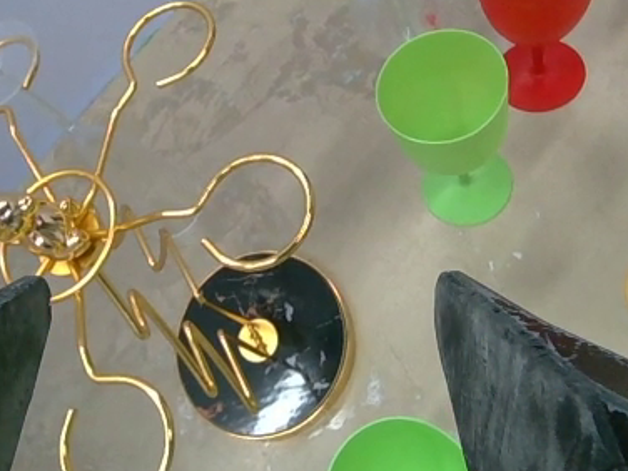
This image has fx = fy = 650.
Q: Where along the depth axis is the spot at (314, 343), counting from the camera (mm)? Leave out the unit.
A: 534
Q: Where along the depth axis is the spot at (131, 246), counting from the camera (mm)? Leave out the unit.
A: 641
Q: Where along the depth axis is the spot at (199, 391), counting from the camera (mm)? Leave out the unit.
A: 548
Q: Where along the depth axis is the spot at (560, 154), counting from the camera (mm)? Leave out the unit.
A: 545
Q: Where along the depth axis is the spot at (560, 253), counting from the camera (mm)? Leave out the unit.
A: 521
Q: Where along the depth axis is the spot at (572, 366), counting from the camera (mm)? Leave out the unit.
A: 94
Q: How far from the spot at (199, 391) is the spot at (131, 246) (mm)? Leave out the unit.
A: 174
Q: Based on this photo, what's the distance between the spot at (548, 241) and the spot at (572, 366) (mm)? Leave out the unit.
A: 457
